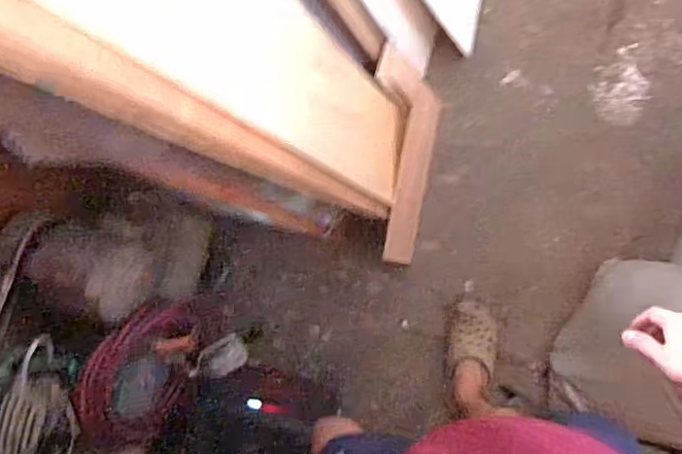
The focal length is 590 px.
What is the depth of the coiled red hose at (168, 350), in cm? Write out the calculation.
Edge pixels: (195, 297), (92, 447)
Physical span ~ 38.4 cm
Apparent span = sqrt((195 - 92)**2 + (447 - 297)**2) = 182 px
Distance from the camera = focal length * physical span / apparent span = 590 * 38.4 / 182 = 124.5 cm
